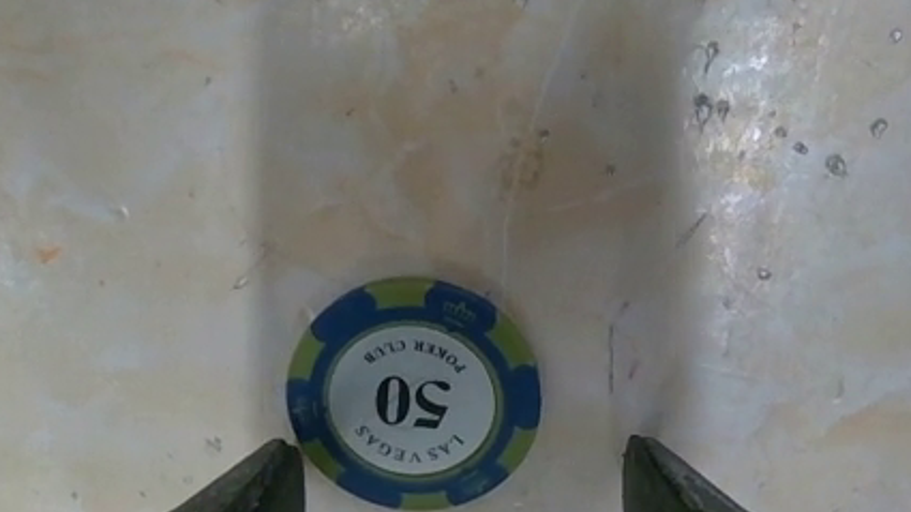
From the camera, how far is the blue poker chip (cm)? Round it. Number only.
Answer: 15
